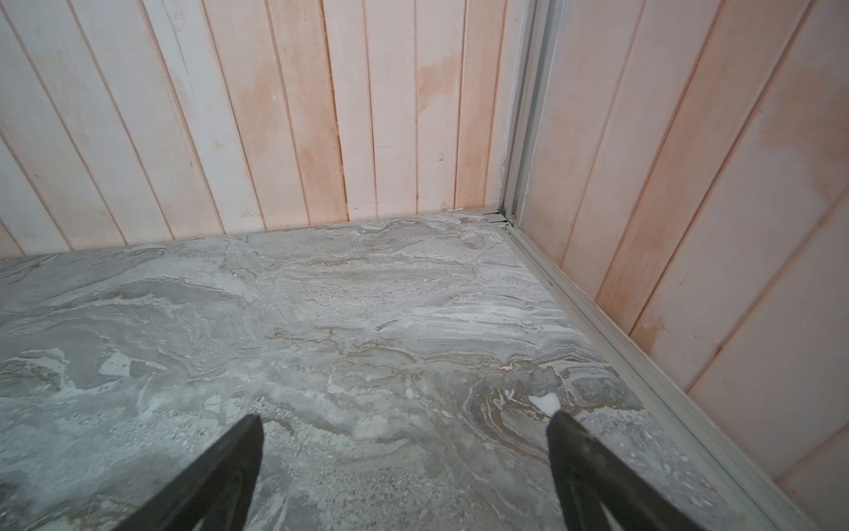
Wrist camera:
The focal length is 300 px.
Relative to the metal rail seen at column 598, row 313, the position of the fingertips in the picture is lower.
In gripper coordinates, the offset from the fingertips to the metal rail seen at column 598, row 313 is 207 mm right, 108 mm down and 213 mm forward.
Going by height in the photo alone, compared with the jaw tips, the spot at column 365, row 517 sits lower.
